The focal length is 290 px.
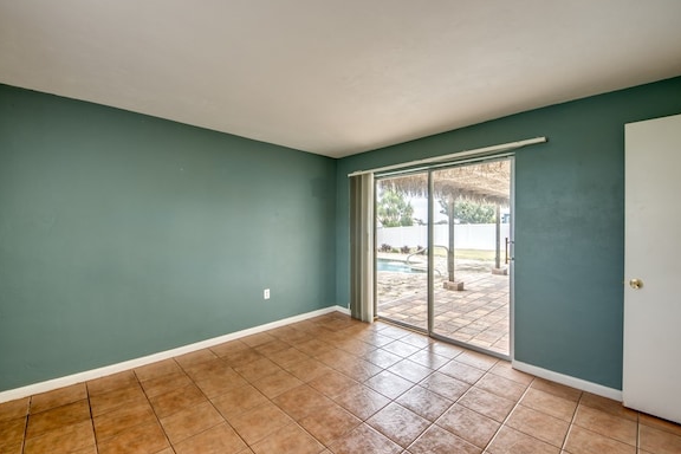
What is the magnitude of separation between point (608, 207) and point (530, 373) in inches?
62.1

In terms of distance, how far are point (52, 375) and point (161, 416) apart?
1156 mm

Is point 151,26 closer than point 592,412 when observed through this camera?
Yes

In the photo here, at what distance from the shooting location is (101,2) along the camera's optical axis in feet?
4.67

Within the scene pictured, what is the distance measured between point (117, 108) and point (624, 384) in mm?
4747

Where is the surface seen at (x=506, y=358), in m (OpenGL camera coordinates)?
(1.64, -1.30, -2.90)

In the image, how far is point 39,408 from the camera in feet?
7.26

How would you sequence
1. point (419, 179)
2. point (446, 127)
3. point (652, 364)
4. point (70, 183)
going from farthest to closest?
point (419, 179)
point (446, 127)
point (70, 183)
point (652, 364)

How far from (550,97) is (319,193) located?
2.93 metres

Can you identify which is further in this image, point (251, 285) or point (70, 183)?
point (251, 285)

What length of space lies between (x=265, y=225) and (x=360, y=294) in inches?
64.1

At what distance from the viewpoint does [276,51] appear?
5.92 feet

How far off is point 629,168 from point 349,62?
217cm

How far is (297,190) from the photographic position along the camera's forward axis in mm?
4154

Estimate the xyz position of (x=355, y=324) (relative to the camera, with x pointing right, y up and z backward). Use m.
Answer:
(0.20, -1.31, -3.99)

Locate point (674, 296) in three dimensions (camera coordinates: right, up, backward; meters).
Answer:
(2.27, -0.47, -1.97)

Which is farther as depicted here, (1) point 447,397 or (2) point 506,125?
(2) point 506,125

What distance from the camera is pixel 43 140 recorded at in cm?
241

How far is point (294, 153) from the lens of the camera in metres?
4.12

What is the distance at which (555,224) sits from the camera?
2557 millimetres

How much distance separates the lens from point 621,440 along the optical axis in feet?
5.97

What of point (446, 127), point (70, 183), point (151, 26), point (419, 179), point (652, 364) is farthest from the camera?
point (419, 179)

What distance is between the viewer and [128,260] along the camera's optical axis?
9.19ft
